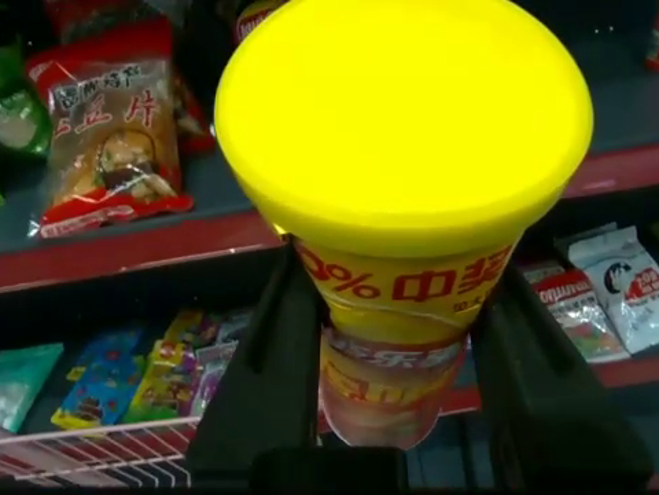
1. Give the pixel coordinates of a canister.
column 398, row 138
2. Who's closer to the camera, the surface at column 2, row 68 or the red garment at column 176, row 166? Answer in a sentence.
I don't see a red garment.
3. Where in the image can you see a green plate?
I can't see the green plate here.
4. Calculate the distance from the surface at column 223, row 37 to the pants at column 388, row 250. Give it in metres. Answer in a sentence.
This photo doesn't show any pants.
